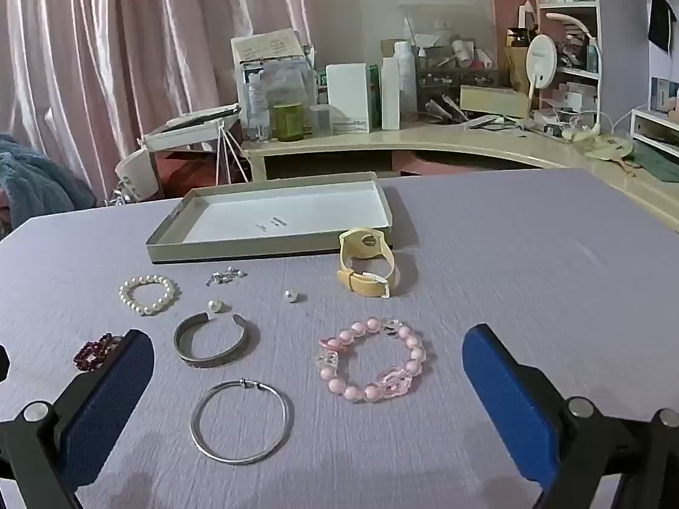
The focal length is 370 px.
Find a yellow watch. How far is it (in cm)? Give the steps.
Location: (358, 244)
Opposite edges: (340, 261), (394, 264)
Size in the image = √((394 − 340)² + (264 − 261)²) = 54 px
True size ≈ 5.9 cm
Depth = focal length × true size / size in the image = 370 × 5.9 / 54 = 40.4 cm
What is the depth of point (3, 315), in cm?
35.5
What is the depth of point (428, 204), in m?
0.51
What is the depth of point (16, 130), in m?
1.16
